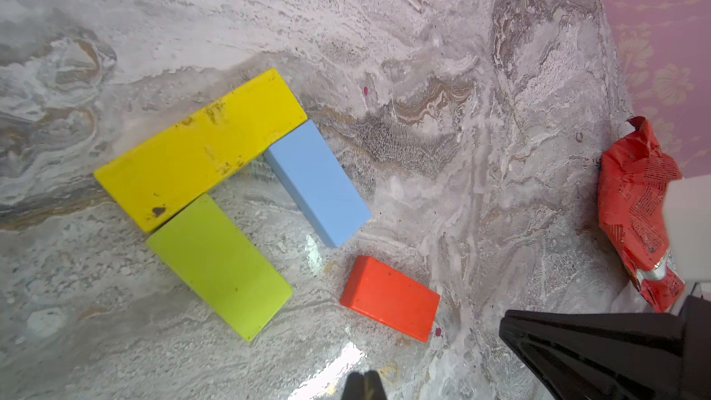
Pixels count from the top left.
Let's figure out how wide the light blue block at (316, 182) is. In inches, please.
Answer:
1.2 in
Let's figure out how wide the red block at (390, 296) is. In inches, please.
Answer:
1.2 in
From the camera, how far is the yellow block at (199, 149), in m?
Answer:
0.134 m
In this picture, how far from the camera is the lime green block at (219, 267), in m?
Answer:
0.134 m
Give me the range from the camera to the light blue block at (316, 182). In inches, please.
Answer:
6.3 in
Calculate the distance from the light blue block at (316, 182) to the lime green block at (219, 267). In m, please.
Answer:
0.060 m
